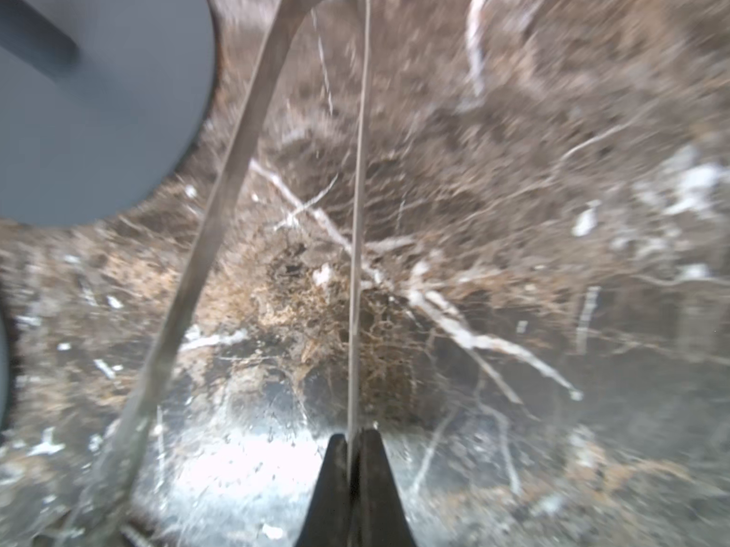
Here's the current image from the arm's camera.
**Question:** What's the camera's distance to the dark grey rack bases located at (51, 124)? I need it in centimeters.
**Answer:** 13.4 cm from the camera.

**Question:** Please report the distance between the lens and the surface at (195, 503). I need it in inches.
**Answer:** 5.3 in from the camera.

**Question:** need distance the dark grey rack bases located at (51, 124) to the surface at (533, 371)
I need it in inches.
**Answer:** Close to 9.1 in.

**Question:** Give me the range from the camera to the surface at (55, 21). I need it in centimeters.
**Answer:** I'd estimate 13.5 cm.

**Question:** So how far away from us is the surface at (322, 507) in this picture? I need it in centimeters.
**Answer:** Approximately 6.6 cm.

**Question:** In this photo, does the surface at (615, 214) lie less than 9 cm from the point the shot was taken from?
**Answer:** no

